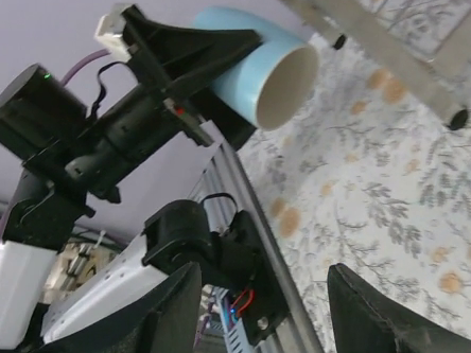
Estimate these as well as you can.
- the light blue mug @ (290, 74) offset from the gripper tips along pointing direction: 25.5 cm
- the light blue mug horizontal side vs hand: Right
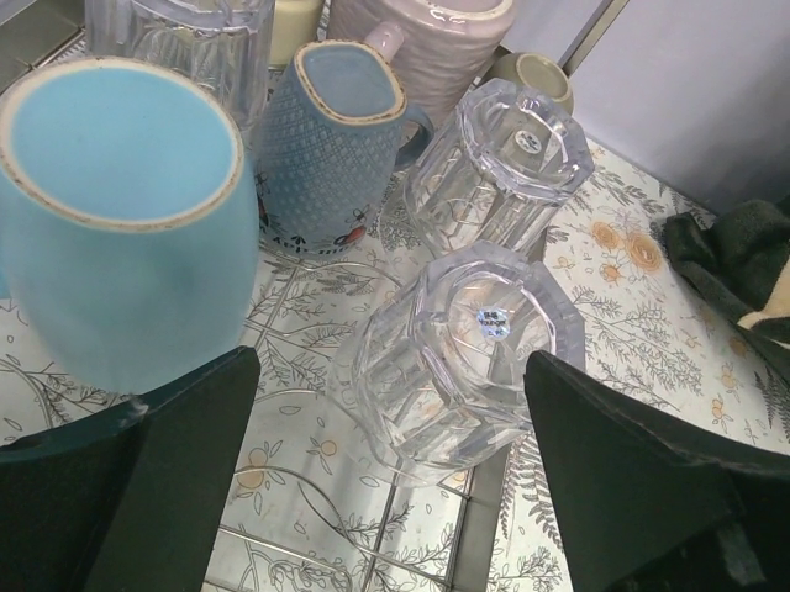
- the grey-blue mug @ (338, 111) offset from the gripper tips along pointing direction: 8.7 cm
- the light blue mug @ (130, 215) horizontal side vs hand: Left
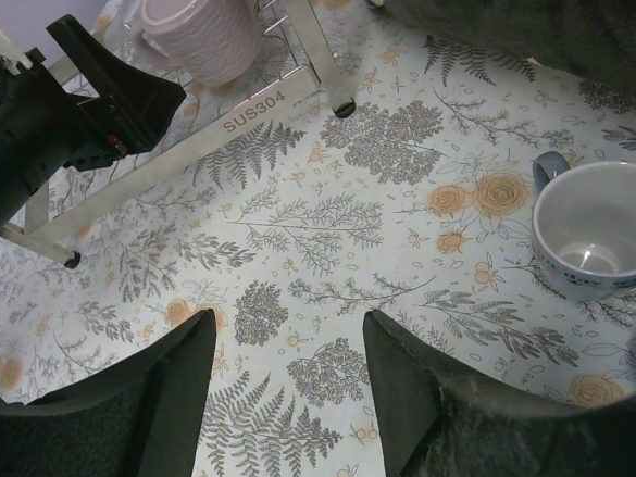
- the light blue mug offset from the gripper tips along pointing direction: 11.3 cm
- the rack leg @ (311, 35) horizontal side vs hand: Right
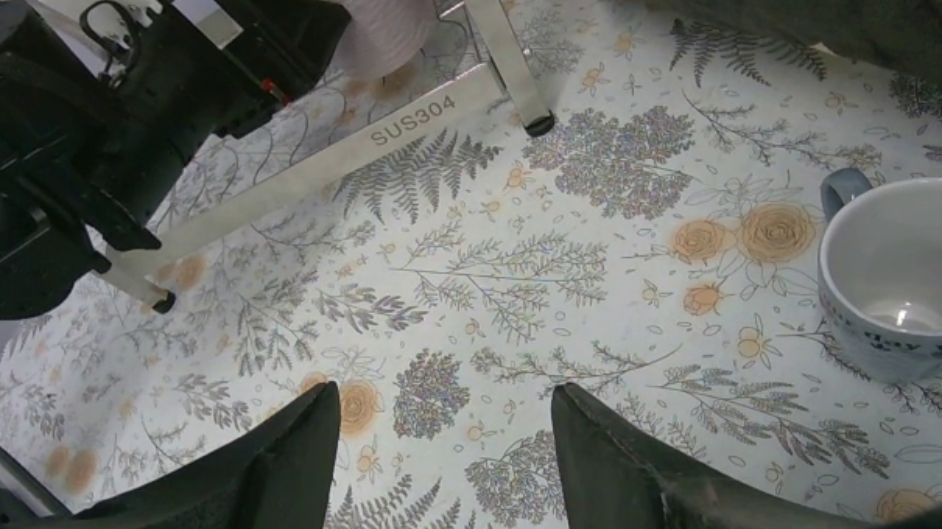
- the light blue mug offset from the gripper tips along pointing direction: 10.8 cm
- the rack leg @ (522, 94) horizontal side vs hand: Right
